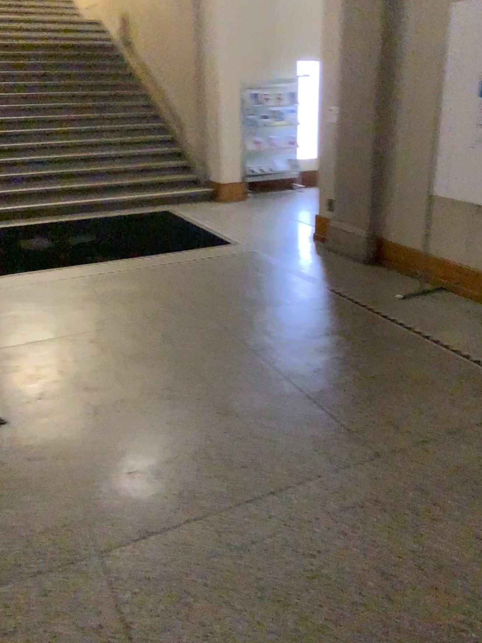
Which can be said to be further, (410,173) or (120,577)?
(410,173)

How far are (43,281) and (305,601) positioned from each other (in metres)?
3.77

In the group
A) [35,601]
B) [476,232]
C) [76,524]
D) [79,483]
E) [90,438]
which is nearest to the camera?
[35,601]

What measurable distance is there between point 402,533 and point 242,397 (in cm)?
115

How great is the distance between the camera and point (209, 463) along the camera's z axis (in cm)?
250

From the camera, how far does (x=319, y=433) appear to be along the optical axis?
8.81 feet

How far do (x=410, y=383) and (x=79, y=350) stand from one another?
76.7 inches

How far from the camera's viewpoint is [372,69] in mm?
4732

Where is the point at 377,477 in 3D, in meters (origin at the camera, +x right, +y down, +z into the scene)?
(0.55, 0.63, 2.37)

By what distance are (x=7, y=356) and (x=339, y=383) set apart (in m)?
1.97

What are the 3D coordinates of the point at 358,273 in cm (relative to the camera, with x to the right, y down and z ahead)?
(99, -41, 492)

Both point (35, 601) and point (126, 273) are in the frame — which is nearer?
point (35, 601)

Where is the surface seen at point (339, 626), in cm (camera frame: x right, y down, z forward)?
(29, 90, 173)

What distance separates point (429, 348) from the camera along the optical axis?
11.5 ft

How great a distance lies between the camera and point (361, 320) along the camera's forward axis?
12.9ft

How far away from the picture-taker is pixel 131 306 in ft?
14.0

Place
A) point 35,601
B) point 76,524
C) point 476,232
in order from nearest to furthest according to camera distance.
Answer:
point 35,601
point 76,524
point 476,232

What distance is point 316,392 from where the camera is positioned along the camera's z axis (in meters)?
3.03

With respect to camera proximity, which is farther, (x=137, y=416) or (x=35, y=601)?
(x=137, y=416)

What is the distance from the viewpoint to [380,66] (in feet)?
15.5

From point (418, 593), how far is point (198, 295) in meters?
2.96

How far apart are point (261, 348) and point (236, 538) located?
1609 mm

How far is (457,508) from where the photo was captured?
7.18 feet
